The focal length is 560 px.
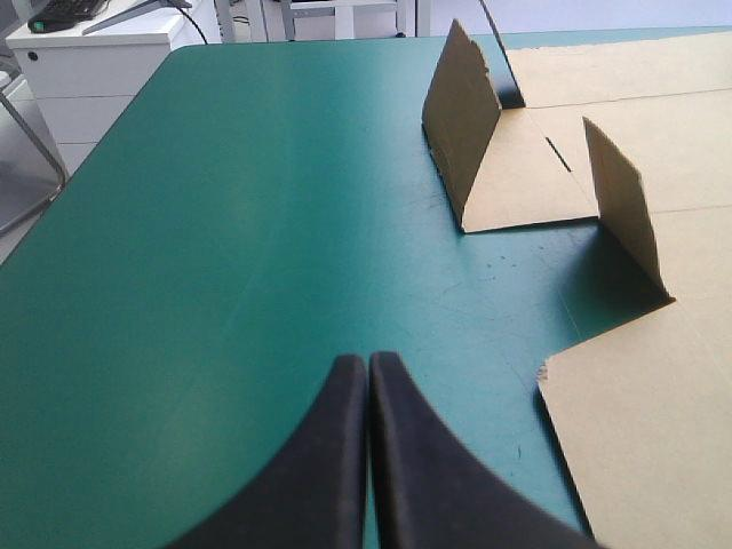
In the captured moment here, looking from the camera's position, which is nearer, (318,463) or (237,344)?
(318,463)

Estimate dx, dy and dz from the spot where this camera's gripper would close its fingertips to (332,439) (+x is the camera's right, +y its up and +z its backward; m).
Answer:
(-0.006, 0.003, 0.037)

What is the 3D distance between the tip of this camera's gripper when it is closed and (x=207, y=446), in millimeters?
209

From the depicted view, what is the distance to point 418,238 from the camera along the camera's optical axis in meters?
0.418

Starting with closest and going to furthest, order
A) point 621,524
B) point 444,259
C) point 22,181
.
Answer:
point 621,524
point 444,259
point 22,181

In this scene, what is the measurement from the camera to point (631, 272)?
1.253 feet

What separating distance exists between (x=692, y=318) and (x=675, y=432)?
88 mm

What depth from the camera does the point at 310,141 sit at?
1.731ft

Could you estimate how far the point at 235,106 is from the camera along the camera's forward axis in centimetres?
58.6

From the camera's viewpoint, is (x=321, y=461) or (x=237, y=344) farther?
(x=237, y=344)

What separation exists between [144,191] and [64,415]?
21.3cm

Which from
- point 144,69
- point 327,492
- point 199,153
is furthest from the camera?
point 144,69

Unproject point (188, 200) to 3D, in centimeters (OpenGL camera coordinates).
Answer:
(-14.1, 3.7, -46.3)

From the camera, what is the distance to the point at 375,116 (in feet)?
1.833

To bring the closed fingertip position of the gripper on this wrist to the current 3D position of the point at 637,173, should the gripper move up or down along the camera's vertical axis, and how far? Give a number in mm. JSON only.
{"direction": "up", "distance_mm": 76}

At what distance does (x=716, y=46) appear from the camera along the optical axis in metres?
0.647

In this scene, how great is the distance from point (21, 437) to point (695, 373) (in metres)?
0.372

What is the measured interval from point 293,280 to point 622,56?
1.582ft

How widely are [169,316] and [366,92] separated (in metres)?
0.338

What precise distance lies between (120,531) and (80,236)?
241 mm

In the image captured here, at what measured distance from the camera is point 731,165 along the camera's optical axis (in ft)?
1.556

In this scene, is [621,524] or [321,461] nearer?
[321,461]

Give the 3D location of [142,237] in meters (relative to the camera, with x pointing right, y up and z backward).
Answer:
(-0.166, 0.007, -0.430)

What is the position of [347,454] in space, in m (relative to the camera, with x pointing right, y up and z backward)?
(-0.002, -0.029, -0.079)

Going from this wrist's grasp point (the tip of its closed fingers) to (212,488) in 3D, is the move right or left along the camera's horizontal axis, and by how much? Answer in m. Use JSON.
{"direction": "left", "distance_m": 0.075}

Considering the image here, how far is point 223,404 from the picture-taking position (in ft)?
1.038

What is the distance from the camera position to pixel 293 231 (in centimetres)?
42.9
